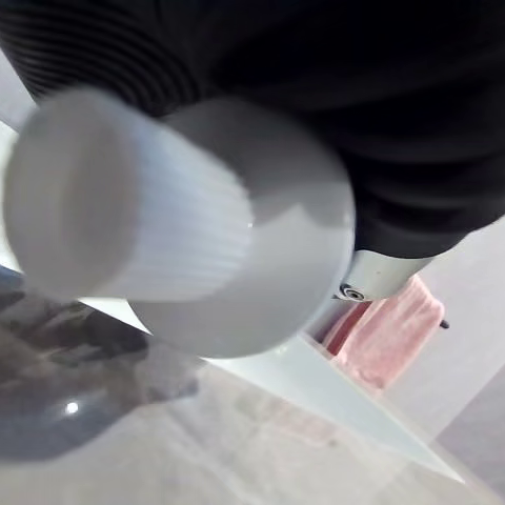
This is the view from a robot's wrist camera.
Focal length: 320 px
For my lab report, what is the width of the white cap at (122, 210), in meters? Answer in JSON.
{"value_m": 0.038}
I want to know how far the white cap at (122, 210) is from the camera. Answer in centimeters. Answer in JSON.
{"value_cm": 6.5}
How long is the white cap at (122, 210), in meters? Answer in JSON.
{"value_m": 0.060}
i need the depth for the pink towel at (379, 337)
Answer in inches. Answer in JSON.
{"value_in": 28.9}
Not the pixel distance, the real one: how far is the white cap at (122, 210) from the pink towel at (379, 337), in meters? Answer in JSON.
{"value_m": 0.795}
